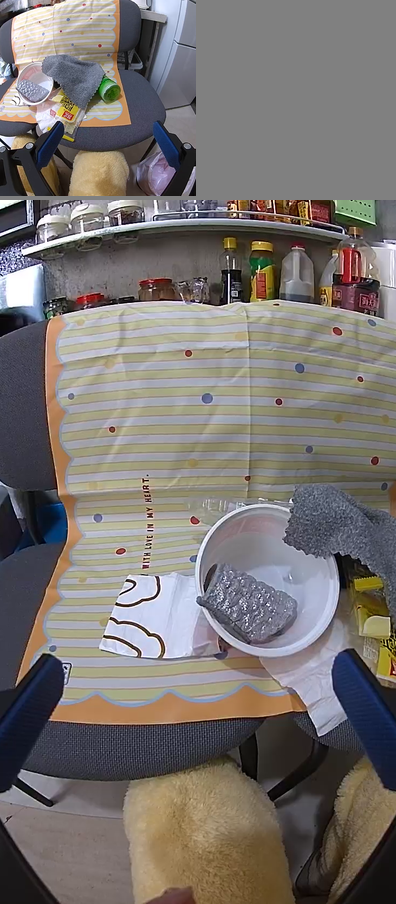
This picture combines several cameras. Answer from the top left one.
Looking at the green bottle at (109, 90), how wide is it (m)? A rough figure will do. 0.08 metres
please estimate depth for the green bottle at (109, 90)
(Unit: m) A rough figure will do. 0.34 metres
